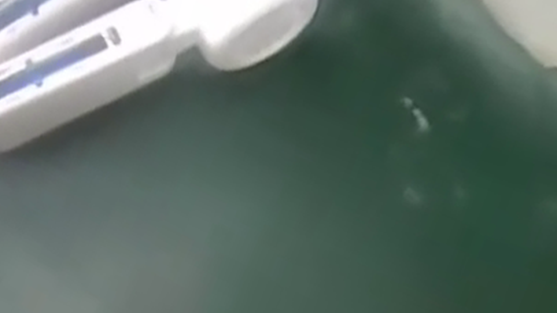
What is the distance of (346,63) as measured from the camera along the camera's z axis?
452 mm

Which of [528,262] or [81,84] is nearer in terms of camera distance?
[81,84]

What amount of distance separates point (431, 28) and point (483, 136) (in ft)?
0.187

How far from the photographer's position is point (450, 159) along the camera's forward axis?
45.3cm

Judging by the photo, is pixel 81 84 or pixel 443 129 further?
pixel 443 129

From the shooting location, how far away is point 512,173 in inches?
17.84

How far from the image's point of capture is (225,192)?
1.429ft

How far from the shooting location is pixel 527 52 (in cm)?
46.5

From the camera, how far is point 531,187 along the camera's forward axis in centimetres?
45.2

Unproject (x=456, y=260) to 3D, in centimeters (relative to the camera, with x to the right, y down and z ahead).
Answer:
(8.1, 4.8, 44.5)

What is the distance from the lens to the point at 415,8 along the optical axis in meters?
0.463

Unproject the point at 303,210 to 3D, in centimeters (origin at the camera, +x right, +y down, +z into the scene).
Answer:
(1.1, 2.5, 43.8)

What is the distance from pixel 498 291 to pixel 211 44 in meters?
0.172

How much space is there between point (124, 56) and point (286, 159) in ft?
0.299

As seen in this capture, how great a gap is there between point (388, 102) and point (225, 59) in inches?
3.20

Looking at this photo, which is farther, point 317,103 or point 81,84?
point 317,103

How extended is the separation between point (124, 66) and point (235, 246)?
9.7 centimetres

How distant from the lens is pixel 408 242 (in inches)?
17.49

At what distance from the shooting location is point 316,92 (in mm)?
448

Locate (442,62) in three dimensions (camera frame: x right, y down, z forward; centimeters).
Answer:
(7.5, -4.4, 46.0)

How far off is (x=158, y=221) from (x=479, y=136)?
0.155 metres
